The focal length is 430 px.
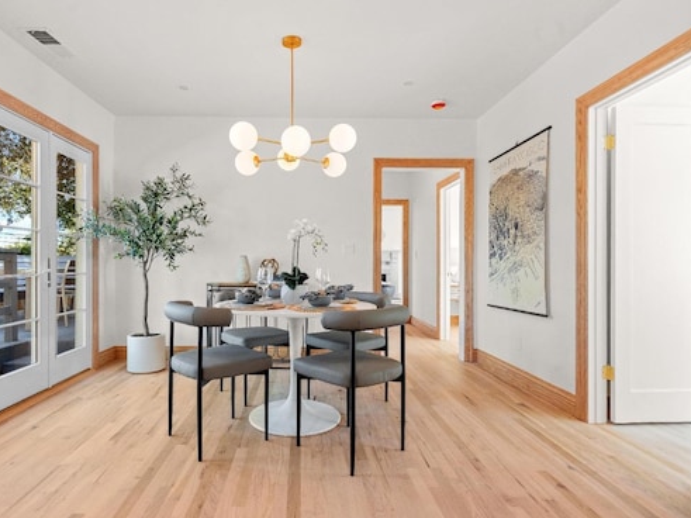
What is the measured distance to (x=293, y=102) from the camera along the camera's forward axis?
4081mm

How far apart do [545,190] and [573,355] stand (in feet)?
4.12

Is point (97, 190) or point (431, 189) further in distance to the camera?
point (431, 189)

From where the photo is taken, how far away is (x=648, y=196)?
3.03 metres

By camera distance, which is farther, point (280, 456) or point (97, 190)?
point (97, 190)

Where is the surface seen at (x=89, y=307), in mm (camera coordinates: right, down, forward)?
(-2502, 474, 3967)

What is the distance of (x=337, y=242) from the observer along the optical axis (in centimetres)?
478

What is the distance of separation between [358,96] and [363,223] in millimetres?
1338

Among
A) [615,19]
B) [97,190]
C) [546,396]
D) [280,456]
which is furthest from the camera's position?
[97,190]

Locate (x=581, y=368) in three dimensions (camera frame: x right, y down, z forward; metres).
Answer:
(1.59, 0.75, 3.08)

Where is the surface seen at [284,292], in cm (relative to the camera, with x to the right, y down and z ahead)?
(-39, 21, 272)

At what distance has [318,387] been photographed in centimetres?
363

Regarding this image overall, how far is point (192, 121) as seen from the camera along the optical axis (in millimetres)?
4579

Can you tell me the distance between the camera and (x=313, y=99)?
4126 mm

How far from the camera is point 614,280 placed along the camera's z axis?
3.01 meters

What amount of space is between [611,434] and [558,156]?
194 centimetres

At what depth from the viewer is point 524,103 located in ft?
12.7

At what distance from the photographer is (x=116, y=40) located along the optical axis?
2.93 meters

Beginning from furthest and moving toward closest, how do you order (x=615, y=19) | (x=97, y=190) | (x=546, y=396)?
(x=97, y=190) > (x=546, y=396) > (x=615, y=19)

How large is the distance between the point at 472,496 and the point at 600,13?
2940 millimetres

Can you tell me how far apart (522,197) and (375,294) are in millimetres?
1564

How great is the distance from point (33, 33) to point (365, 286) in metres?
3.60

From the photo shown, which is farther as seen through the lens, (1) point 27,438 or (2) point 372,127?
(2) point 372,127
